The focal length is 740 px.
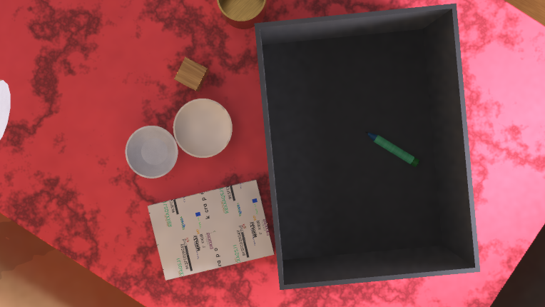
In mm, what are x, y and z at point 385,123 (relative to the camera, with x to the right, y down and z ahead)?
(201, -54, 1315)

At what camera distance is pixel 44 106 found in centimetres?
132.0

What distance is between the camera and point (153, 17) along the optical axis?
4.313 feet

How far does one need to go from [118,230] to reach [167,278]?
124mm

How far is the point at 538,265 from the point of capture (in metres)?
1.419

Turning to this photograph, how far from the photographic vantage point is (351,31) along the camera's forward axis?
4.071 feet

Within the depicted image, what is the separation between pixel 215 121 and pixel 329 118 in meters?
0.204

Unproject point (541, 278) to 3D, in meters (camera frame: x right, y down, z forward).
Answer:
(0.498, 0.230, 1.374)

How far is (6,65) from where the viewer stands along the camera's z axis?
1318mm

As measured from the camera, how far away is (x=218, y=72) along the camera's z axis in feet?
4.320

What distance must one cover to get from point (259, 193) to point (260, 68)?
0.941ft

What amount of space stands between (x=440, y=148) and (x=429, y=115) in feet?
0.263

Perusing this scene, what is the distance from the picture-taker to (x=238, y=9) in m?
1.309

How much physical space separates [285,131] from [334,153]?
0.316 feet

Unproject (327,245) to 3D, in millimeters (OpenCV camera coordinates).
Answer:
(98, 165, 1322)

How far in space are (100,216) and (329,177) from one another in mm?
417

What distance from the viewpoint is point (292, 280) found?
1.135 metres

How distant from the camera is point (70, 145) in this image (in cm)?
132.2
